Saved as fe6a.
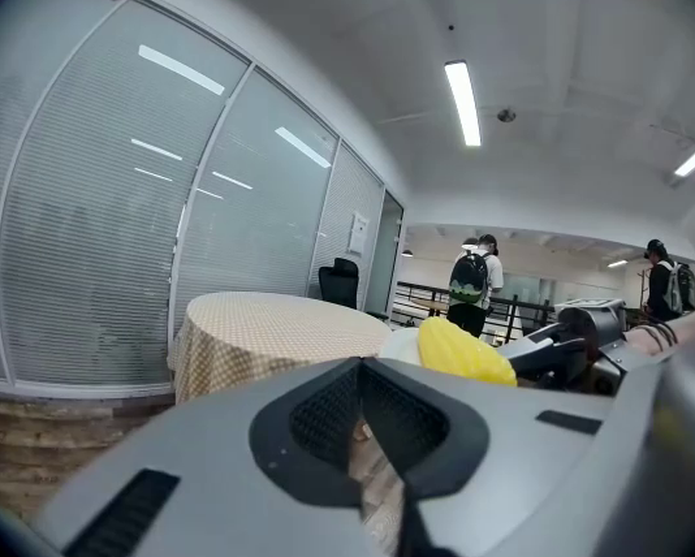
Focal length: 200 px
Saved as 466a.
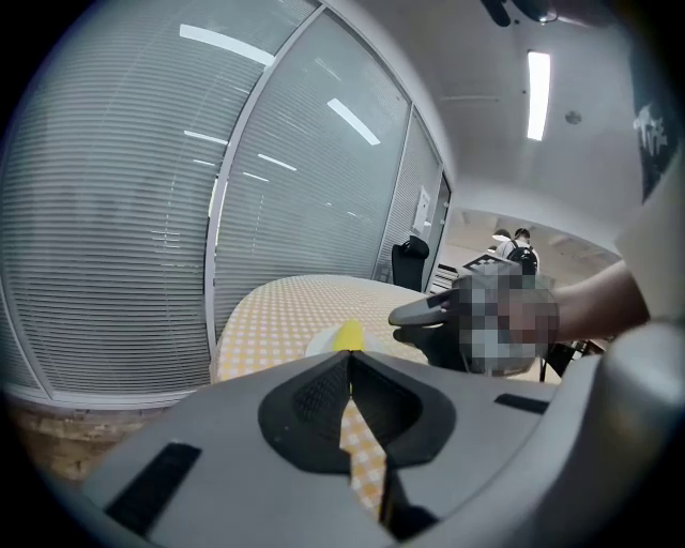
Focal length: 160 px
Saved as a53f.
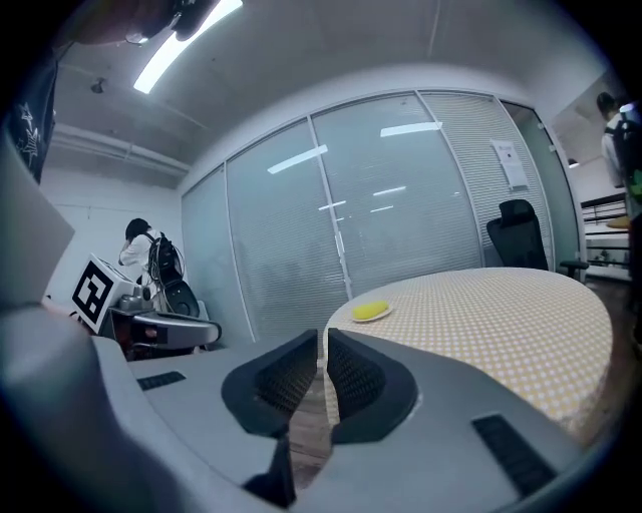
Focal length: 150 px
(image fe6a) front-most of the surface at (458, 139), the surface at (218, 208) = surface at (218, 208)
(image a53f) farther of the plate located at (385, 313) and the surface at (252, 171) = surface at (252, 171)
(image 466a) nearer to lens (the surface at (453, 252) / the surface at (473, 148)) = surface at (473, 148)
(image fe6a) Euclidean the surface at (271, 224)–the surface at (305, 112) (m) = 1.07
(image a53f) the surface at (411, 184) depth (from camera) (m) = 0.98
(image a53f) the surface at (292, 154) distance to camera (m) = 1.22
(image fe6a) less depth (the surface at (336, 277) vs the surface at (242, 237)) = surface at (242, 237)
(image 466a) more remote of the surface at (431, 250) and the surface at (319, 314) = surface at (431, 250)
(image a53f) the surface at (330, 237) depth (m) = 1.17
